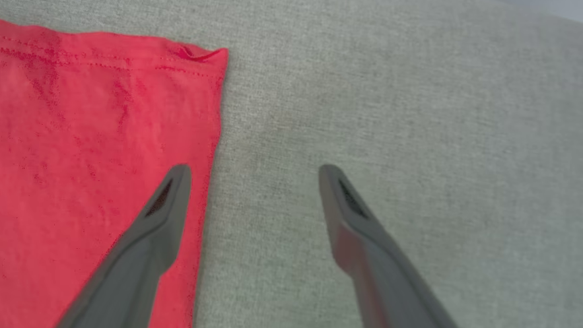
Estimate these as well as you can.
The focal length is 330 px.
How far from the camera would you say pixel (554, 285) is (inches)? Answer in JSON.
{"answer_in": 8.0}
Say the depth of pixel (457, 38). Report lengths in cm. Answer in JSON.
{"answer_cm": 20.7}
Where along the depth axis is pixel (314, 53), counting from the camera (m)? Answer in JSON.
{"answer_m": 0.183}
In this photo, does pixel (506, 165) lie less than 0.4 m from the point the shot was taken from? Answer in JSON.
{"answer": true}
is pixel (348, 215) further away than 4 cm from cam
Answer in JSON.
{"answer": true}
